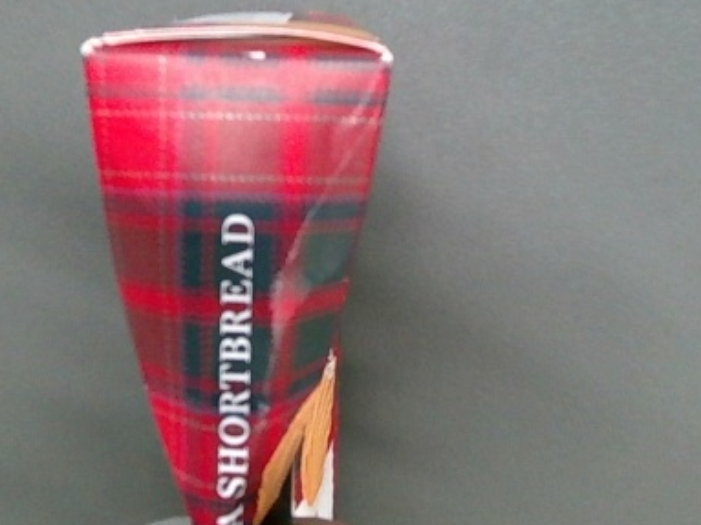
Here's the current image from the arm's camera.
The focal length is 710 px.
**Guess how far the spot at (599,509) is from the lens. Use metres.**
0.239 metres

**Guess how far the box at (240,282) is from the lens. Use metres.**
0.094 metres

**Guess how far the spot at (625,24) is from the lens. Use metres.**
0.194 metres

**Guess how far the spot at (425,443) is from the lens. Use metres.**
0.232 metres

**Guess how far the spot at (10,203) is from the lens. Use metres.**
0.208 metres

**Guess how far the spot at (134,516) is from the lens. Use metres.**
0.241 metres

